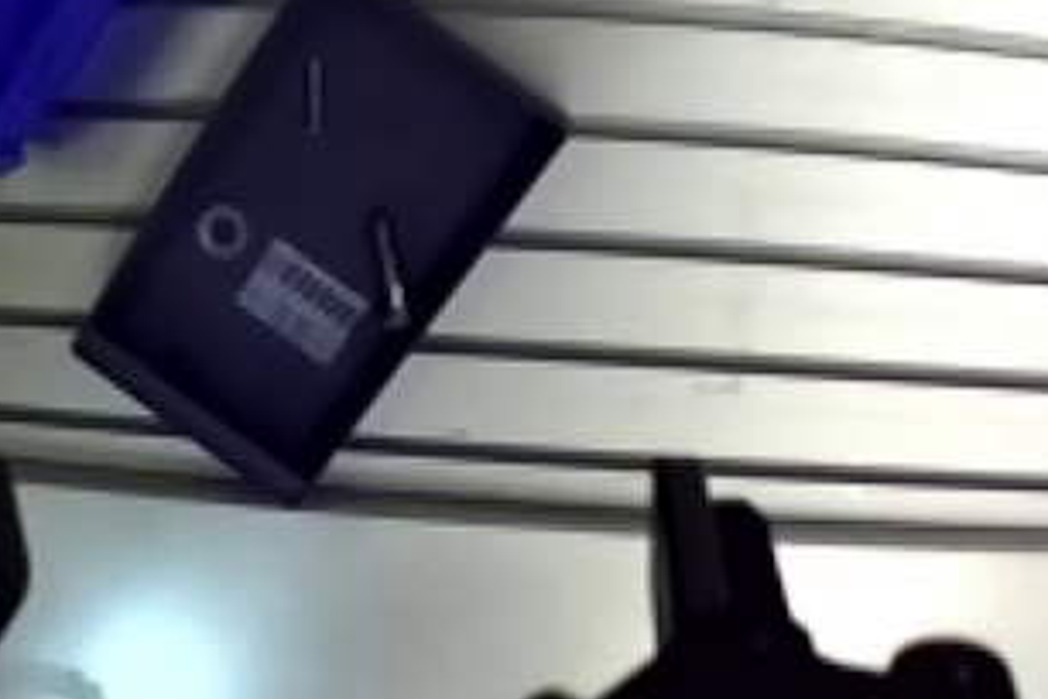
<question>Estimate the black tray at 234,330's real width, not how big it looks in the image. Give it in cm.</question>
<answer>about 12.9 centimetres</answer>
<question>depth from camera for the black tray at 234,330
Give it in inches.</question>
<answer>about 22.7 inches</answer>
